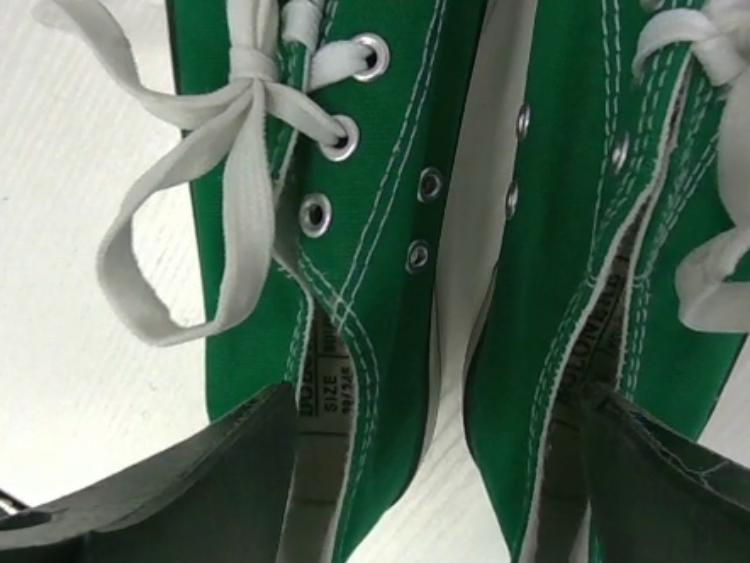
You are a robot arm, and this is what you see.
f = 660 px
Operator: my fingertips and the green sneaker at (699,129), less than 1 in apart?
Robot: no
